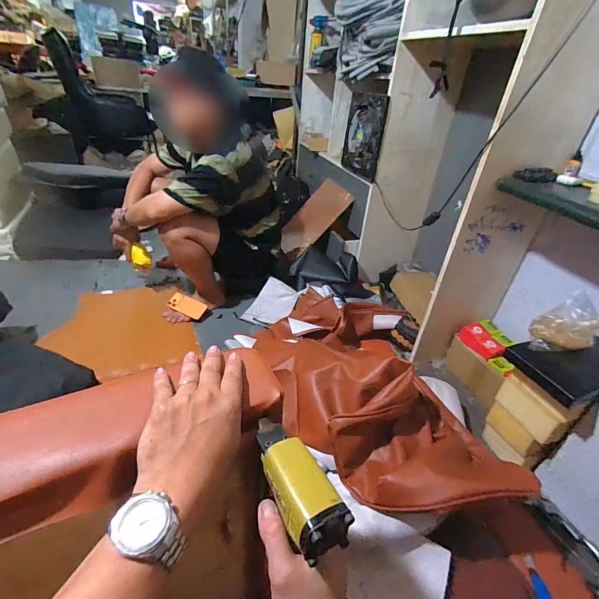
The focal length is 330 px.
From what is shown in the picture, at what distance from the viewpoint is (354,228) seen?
1.446 m

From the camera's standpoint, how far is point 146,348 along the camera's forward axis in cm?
116.3

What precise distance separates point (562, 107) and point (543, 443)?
0.797 metres

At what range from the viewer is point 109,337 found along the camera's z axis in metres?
1.191

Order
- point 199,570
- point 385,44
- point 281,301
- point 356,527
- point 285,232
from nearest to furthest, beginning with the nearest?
1. point 199,570
2. point 356,527
3. point 385,44
4. point 281,301
5. point 285,232

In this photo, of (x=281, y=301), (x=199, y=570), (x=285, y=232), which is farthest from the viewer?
(x=285, y=232)

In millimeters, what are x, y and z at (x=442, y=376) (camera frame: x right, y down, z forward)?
(486, 263, 1129)

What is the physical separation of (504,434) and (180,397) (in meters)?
0.882

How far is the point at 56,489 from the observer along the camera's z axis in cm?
28.9

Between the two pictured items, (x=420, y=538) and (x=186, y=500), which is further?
(x=420, y=538)

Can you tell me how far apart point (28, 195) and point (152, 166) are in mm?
860

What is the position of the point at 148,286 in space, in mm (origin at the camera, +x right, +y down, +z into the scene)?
(-668, -58, 1471)

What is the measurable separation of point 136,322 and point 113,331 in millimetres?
83

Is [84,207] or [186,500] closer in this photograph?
[186,500]

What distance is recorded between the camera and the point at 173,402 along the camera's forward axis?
0.321 m

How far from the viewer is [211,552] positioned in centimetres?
45.7

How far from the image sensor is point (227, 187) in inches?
45.69

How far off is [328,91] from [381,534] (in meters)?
1.764

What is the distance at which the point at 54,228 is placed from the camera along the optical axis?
6.006ft

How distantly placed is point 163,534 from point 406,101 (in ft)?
4.283

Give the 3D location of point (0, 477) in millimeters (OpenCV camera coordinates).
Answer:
(-250, 149, 279)

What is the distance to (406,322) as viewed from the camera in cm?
120.1
